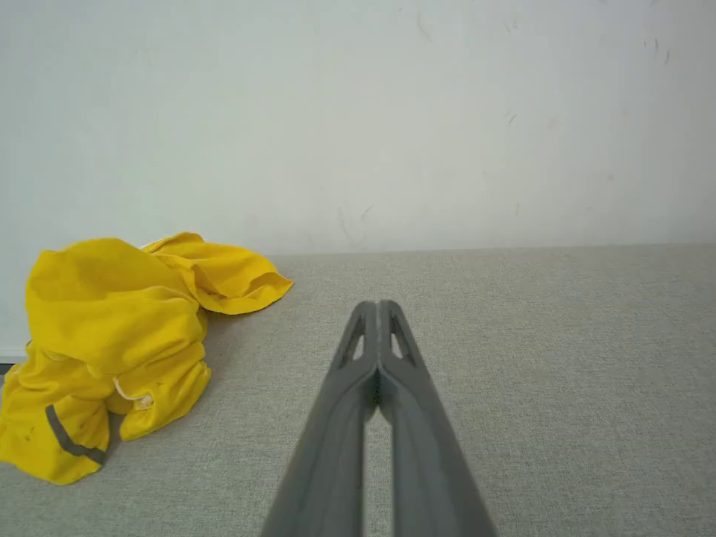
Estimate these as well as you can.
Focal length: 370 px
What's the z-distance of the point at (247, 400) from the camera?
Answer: 0.267 m
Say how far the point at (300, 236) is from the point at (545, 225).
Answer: 0.377 m
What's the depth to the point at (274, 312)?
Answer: 0.352 m
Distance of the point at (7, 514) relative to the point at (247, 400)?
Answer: 0.150 m
